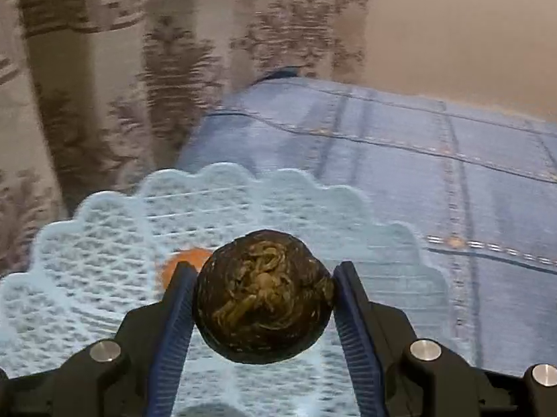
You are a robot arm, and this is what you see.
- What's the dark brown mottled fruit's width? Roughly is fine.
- 4 centimetres
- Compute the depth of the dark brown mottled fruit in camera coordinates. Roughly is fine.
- 10 centimetres
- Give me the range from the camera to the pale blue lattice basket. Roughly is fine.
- 19 centimetres
